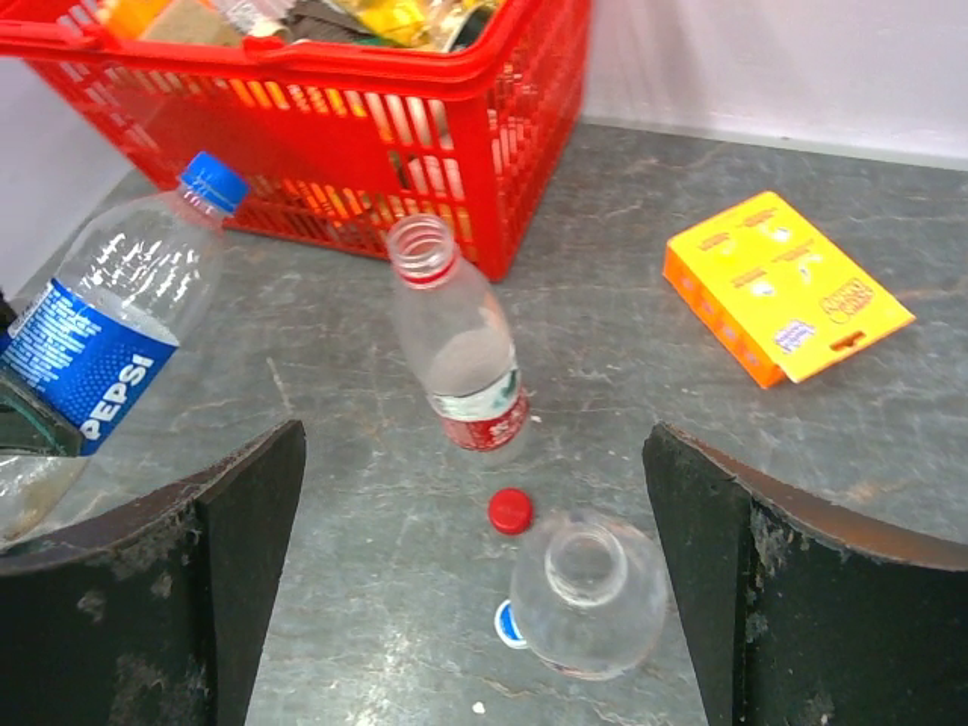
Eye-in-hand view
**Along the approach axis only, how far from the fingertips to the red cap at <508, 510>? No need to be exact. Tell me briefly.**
Looks like 11 centimetres.

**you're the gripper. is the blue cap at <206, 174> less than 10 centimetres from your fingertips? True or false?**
False

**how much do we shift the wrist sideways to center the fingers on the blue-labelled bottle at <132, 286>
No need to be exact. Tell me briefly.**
17 centimetres to the left, more or less.

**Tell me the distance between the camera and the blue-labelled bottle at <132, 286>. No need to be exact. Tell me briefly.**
Estimated at 29 centimetres.

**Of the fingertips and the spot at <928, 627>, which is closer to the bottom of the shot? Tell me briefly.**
The spot at <928, 627> is nearer the bottom of the shot than the fingertips.

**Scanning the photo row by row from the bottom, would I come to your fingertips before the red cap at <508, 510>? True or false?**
False.

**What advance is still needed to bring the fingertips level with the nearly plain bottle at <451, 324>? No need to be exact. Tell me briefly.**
13 centimetres.

